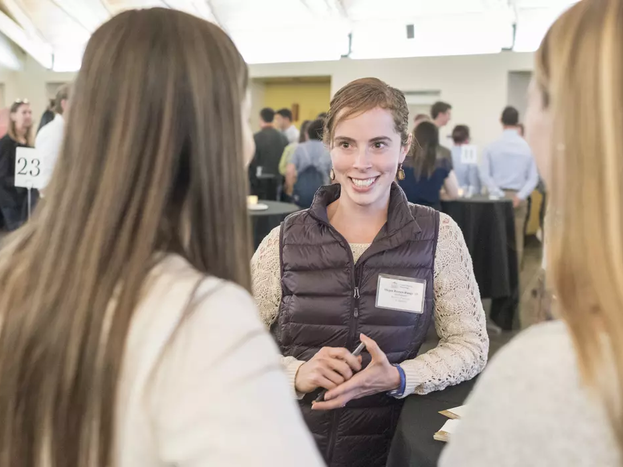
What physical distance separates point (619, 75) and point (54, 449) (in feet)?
2.34

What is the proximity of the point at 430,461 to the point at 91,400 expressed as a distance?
2.53ft

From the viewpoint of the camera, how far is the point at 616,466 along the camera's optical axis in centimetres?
64

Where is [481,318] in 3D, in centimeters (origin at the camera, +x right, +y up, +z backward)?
(45, -23, -171)

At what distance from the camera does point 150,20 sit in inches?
30.5

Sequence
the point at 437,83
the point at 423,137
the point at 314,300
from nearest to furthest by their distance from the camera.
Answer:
the point at 314,300 → the point at 423,137 → the point at 437,83

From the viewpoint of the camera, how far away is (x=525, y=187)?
5.93 metres

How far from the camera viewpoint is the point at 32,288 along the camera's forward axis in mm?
731

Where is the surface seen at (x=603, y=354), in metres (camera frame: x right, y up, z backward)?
(0.29, -0.12, -0.63)

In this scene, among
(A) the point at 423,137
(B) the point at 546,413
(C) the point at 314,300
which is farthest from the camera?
(A) the point at 423,137

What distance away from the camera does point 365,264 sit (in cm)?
163

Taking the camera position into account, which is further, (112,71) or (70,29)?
(70,29)

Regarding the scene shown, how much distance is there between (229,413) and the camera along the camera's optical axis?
654mm

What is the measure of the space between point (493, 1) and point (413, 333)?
24.3 ft

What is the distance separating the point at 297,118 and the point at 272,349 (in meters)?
11.3

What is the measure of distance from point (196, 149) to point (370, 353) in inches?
34.7

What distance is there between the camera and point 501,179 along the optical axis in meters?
6.04

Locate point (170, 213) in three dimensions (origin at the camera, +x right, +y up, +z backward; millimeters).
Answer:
(-169, 23, -781)

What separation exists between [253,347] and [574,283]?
0.35 metres

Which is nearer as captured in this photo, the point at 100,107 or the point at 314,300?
the point at 100,107

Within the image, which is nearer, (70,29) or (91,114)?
(91,114)

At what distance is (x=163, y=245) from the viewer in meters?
0.76

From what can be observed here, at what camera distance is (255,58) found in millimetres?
10118
